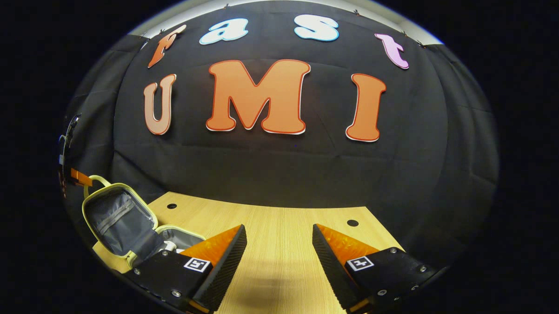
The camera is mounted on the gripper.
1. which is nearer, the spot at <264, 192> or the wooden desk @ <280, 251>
The wooden desk @ <280, 251>.
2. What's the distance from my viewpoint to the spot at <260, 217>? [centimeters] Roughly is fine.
It's 53 cm away.
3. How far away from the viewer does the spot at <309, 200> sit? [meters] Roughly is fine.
That's 0.58 m.
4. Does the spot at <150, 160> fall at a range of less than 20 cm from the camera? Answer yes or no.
No
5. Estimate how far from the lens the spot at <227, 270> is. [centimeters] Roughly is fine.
Roughly 7 cm from the viewpoint.
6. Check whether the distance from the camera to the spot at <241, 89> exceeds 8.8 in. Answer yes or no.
Yes
